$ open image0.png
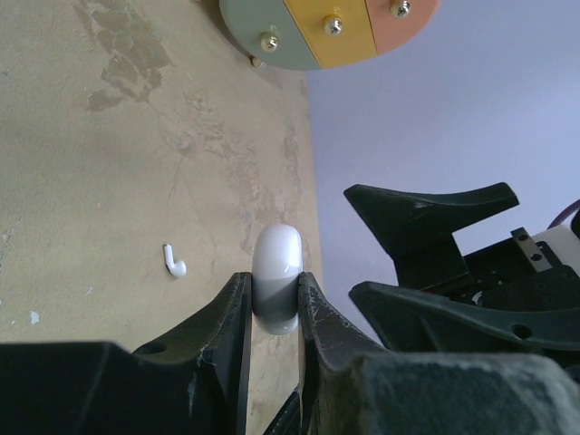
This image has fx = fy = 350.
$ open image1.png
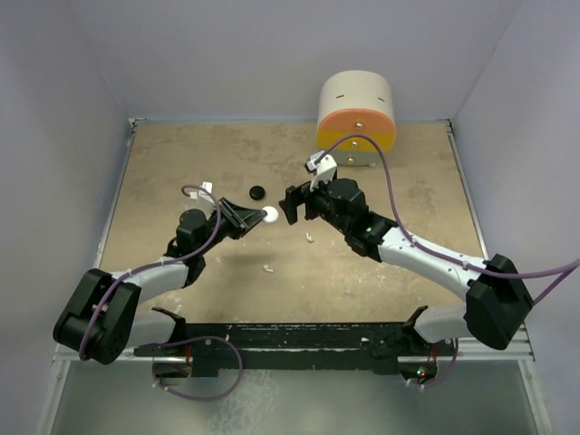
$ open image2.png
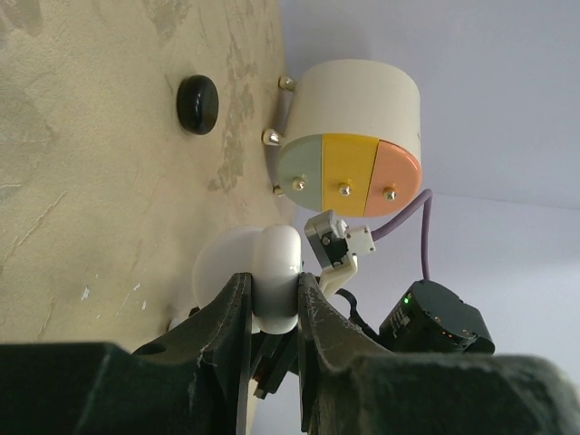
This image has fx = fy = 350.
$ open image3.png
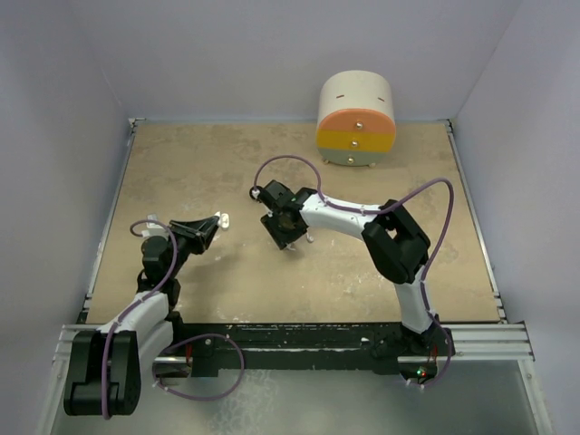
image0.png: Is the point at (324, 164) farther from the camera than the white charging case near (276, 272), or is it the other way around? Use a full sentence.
Checking the point at (324, 164) against the white charging case near (276, 272), the farther from the camera turns out to be the point at (324, 164).
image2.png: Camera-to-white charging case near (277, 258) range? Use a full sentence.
The camera is separated from the white charging case near (277, 258) by 14.0 cm.
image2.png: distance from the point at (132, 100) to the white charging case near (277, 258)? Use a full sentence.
The distance separating the point at (132, 100) and the white charging case near (277, 258) is roughly 16.3 cm.
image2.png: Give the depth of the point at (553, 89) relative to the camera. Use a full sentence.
Measured from the camera, the point at (553, 89) is 61.0 cm away.
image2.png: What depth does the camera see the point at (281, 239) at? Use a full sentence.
The camera depth at the point at (281, 239) is 14.6 cm.
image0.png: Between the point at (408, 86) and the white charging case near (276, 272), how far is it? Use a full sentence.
distance from the white charging case near (276, 272) to the point at (408, 86) is roughly 72.4 cm
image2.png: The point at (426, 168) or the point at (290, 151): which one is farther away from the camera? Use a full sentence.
When the point at (426, 168) and the point at (290, 151) are compared by camera distance, the farther is the point at (426, 168).
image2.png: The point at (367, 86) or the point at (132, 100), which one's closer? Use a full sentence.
Comparing how far the point at (132, 100) and the point at (367, 86) are from the camera, the nearer is the point at (132, 100).
